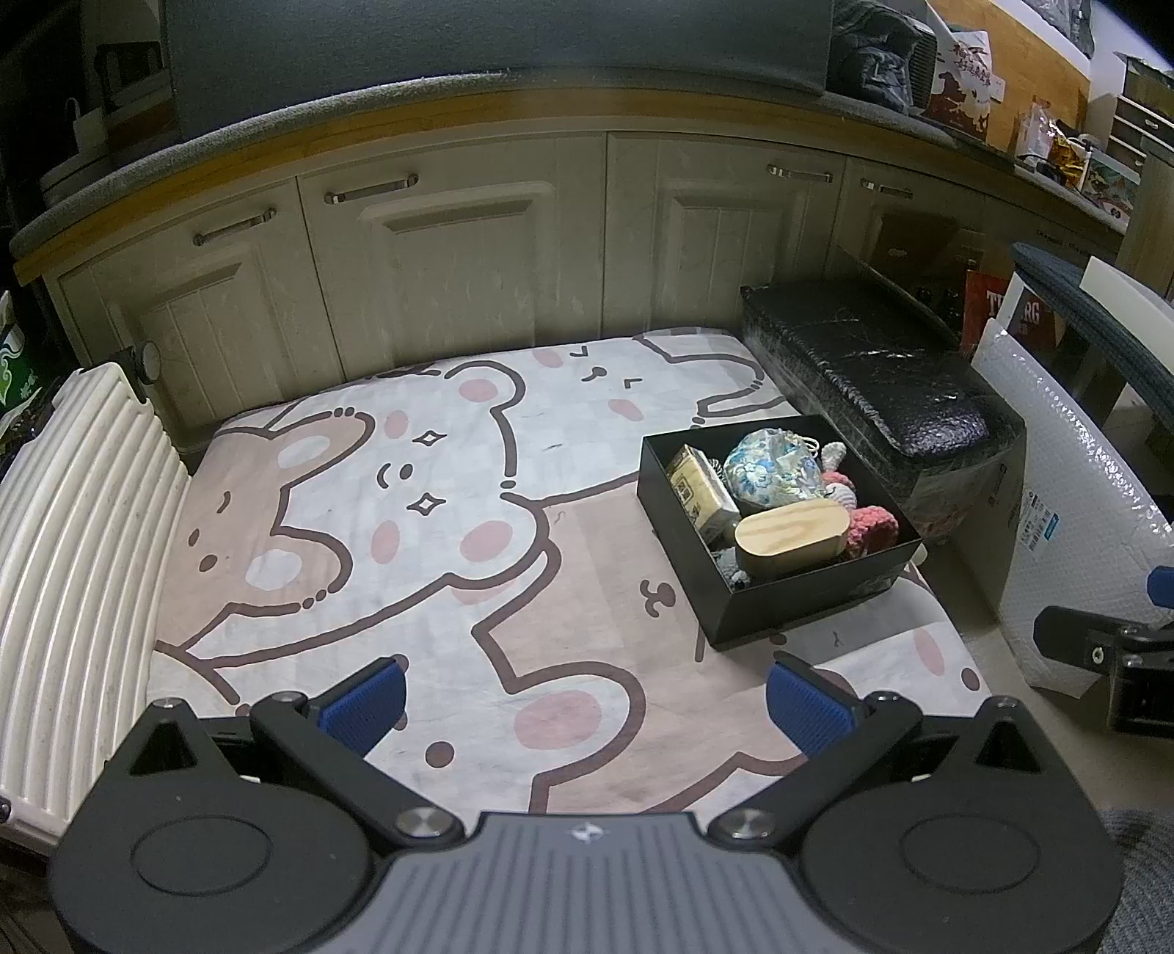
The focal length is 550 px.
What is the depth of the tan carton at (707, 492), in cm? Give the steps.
Actual size ≈ 3.9 cm
Edges: (683, 507), (724, 483)
Size in pixels = √((724 − 683)² + (507 − 483)²) = 48 px
Distance = focal length × actual size ÷ size in pixels = 550 × 3.9 ÷ 48 = 44.7 cm
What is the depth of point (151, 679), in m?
0.390
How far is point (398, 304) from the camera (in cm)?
61.0
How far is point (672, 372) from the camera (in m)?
0.667
